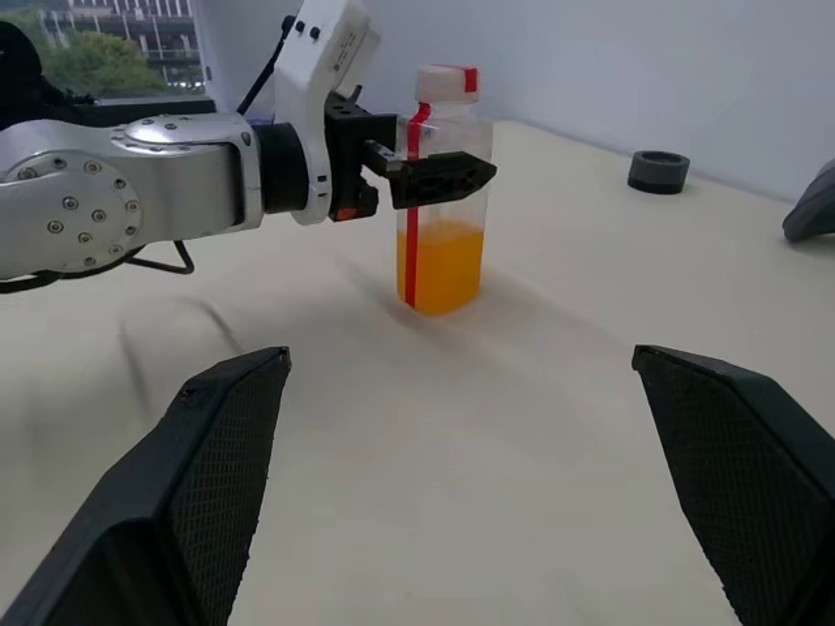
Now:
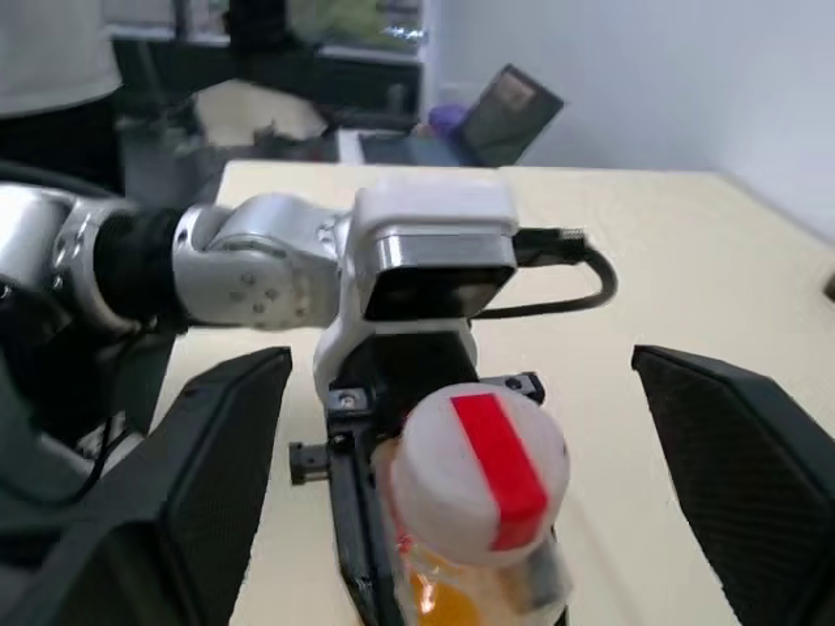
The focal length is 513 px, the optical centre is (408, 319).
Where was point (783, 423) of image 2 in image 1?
on the gripper
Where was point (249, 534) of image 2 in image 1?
on the gripper
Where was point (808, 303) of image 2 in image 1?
[627, 194]
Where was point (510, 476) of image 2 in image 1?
moved
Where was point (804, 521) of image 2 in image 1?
on the gripper
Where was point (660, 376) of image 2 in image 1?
on the gripper
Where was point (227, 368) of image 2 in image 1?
on the gripper
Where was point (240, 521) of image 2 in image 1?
on the gripper
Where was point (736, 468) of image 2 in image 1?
on the gripper
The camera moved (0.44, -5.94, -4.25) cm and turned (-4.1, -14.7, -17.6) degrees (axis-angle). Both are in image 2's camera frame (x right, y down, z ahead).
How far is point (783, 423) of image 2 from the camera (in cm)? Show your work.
Match in image 1: it moves with the camera, so can't triangulate
Depth ≈ 6.8 cm
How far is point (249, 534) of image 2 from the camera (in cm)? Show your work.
Match in image 1: it moves with the camera, so can't triangulate
Depth ≈ 7.8 cm
